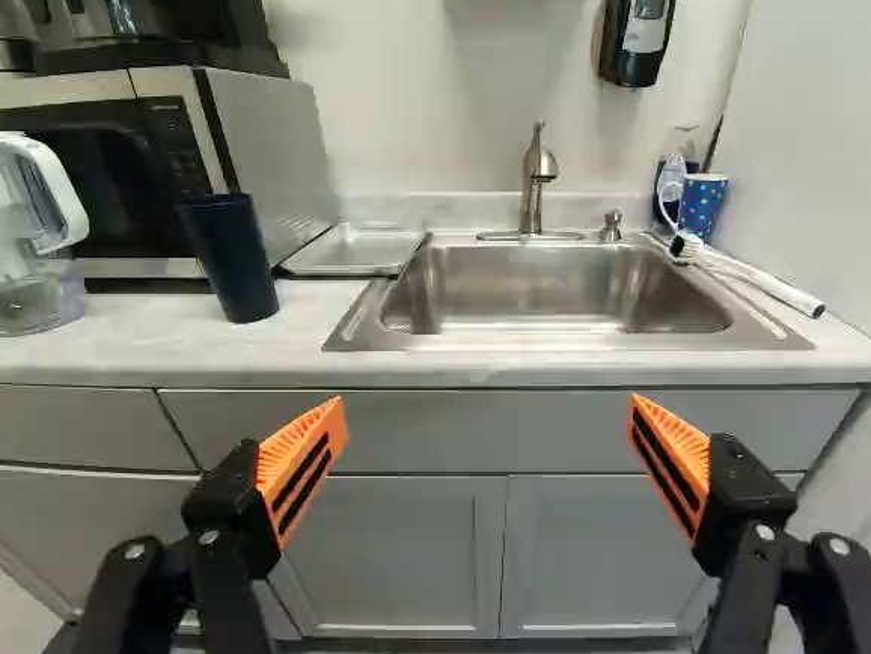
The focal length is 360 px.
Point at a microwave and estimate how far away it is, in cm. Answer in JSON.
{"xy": [235, 139], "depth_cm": 48.7}
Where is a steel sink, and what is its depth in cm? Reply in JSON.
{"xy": [537, 288], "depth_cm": 80.7}
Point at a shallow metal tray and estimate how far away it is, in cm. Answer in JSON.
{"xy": [353, 247], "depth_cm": 75.8}
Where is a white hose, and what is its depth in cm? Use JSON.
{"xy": [742, 271], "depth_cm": 59.7}
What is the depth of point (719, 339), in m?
0.448
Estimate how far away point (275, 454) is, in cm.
13.2
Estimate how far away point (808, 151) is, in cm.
53.0
